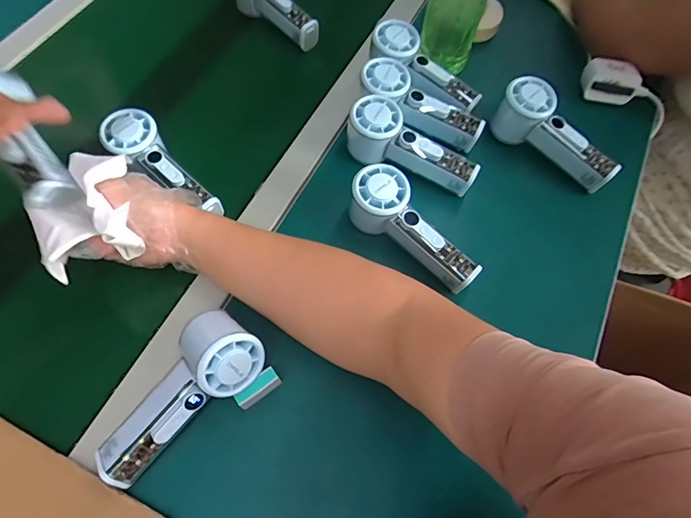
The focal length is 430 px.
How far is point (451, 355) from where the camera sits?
29.7cm

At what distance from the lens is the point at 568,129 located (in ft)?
1.520

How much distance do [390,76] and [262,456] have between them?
0.411 m

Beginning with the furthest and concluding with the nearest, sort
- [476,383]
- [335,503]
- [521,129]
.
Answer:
[521,129]
[335,503]
[476,383]

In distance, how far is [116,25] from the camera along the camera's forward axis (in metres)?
0.816

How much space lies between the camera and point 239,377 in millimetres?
353

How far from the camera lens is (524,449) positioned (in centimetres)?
24.5

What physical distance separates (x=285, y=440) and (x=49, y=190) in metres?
0.299

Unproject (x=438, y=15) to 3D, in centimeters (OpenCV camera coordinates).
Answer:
(10.7, -28.1, 49.1)

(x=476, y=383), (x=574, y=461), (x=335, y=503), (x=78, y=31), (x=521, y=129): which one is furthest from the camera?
(x=78, y=31)

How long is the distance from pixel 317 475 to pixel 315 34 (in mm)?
531

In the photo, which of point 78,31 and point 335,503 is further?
point 78,31

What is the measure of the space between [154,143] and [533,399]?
0.430 metres

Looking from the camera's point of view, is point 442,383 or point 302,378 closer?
point 442,383

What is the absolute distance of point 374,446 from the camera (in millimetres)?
381

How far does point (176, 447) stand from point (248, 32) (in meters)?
0.559

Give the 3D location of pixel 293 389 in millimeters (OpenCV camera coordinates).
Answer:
(-48, 121, 395)

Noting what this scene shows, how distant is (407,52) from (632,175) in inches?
11.43

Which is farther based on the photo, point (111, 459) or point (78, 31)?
point (78, 31)

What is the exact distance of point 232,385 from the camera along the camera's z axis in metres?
0.355

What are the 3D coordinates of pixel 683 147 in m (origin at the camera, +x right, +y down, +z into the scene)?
(0.516, -0.170, 0.650)

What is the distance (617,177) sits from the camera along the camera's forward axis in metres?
0.473

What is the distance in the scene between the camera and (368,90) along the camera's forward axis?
47.6 centimetres
